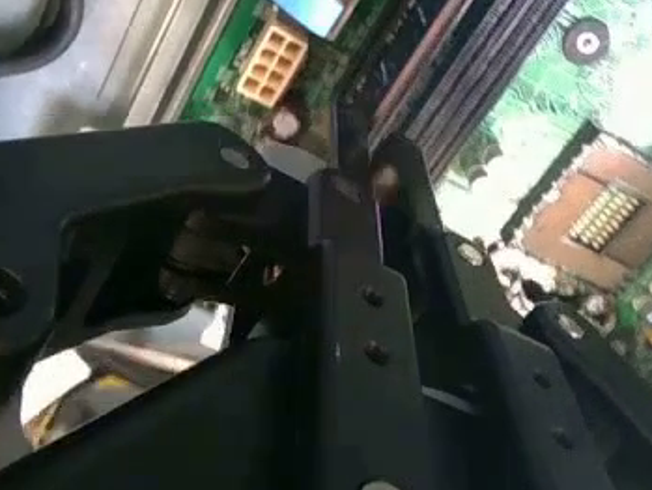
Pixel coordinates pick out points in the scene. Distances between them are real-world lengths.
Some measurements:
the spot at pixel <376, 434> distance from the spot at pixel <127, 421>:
0.02 m
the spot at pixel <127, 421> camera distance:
0.07 m
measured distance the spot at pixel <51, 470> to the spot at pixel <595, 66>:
0.16 m
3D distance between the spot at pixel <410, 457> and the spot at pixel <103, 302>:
0.05 m
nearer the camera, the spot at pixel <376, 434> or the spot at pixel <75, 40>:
The spot at pixel <376, 434>
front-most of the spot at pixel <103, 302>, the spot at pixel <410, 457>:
The spot at pixel <410, 457>
